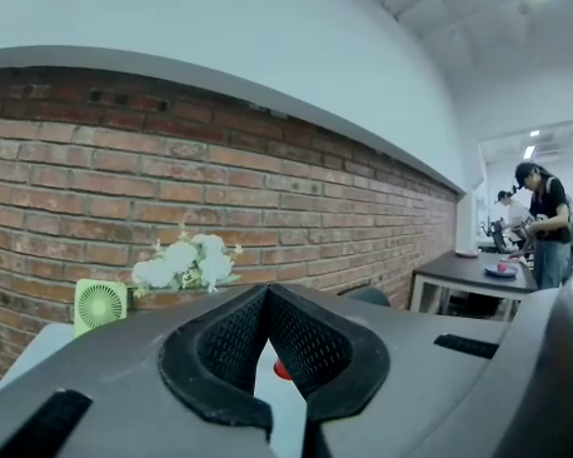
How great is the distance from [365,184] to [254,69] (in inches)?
27.00

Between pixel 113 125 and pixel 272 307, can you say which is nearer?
pixel 272 307

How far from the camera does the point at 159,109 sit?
1.218 feet

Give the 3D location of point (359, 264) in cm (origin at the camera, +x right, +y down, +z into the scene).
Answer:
(33.2, 16.7, 86.3)

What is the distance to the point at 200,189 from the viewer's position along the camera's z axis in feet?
1.53

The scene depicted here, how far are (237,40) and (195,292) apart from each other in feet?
2.25

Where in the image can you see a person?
[542,228]

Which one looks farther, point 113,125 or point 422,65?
point 422,65

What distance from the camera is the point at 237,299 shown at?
0.10 m

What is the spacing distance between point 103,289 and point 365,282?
39.08 inches

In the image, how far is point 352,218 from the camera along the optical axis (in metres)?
0.81

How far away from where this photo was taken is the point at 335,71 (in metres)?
0.51

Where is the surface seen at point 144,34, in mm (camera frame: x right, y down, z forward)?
(-303, -412, 205)

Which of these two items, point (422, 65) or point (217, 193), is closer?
point (217, 193)

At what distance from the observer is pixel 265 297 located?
0.11 metres

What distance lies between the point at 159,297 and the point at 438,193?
81.42 inches

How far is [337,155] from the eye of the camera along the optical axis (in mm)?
729

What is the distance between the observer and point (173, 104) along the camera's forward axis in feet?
1.27
